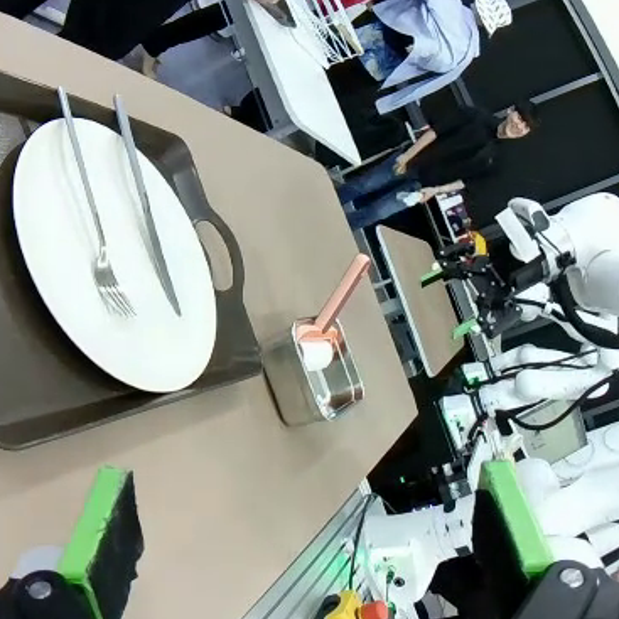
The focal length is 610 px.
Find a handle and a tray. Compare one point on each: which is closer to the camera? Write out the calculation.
Handle: pixel (361, 262), depth ≈ 76.1 cm
Tray: pixel (32, 392), depth ≈ 38.8 cm
Comparison: 38.8 < 76.1
Closer: tray
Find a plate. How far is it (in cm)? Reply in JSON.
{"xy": [156, 349], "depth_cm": 51.2}
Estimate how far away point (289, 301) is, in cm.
87.0
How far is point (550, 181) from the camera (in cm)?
475.5
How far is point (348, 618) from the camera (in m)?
0.866
